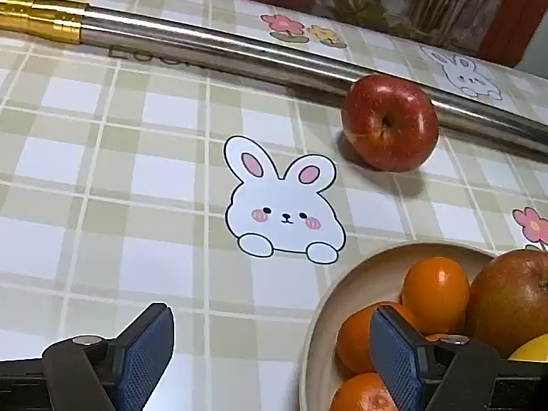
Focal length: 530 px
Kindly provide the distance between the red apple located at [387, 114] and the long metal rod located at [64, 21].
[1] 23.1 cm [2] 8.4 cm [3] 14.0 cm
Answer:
[1] 23.1 cm
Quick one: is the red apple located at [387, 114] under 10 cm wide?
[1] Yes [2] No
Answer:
[1] Yes
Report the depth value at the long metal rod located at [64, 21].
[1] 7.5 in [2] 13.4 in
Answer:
[2] 13.4 in
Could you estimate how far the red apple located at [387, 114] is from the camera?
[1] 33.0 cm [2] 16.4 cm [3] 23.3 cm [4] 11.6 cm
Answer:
[1] 33.0 cm
